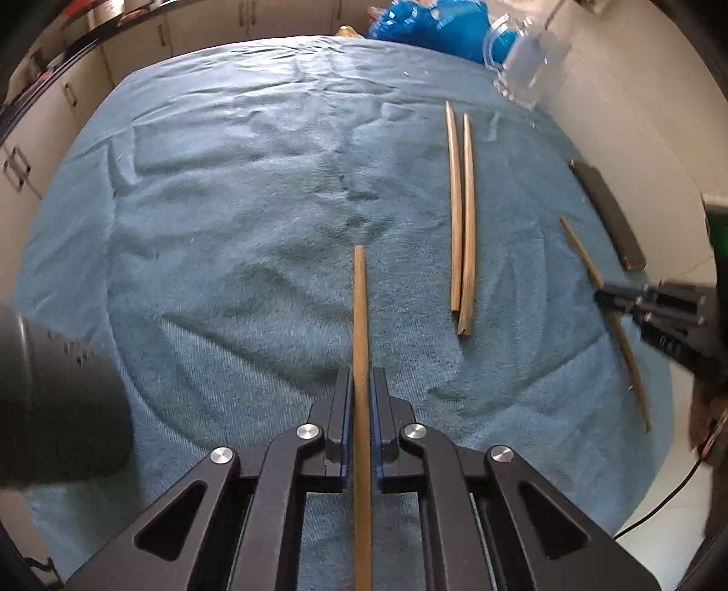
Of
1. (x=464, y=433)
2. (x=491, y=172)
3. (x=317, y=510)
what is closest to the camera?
(x=317, y=510)

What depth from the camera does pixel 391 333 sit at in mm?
140

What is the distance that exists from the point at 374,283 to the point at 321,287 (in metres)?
0.028

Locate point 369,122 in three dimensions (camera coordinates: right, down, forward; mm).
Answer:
(7, -151, 198)

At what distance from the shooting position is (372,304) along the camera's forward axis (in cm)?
14.3

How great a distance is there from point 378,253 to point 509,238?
10.3cm

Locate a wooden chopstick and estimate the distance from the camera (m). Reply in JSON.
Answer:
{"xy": [360, 309], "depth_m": 0.138}

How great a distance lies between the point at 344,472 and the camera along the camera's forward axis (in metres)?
0.067

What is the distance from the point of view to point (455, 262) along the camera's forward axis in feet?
0.518

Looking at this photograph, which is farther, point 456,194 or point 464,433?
point 456,194

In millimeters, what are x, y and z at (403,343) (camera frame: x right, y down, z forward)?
(21, 20, 139)

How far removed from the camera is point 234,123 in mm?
175

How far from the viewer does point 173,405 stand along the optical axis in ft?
0.348

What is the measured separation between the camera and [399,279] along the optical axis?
0.496 ft

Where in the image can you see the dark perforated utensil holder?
(49, 400)

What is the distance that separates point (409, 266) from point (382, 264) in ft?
0.050

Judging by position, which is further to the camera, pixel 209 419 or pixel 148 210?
pixel 148 210

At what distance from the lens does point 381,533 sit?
102 millimetres

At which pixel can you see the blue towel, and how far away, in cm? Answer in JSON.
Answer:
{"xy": [219, 182], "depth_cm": 15.3}

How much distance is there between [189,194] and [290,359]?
4.95 inches

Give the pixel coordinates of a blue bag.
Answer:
[422,32]
